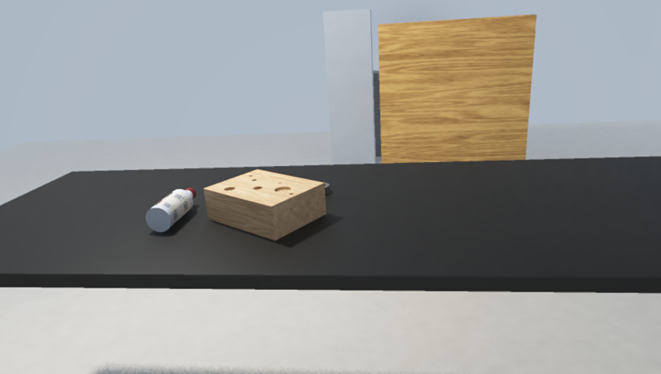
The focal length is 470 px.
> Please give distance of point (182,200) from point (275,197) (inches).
10
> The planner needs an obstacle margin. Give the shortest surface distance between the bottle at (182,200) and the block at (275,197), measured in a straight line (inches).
2
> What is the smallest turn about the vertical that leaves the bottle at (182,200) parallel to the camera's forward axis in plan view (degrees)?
9
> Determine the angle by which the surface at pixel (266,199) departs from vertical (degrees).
90
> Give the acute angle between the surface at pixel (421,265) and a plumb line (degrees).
90
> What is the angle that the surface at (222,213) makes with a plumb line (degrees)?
0
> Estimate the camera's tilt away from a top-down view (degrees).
71
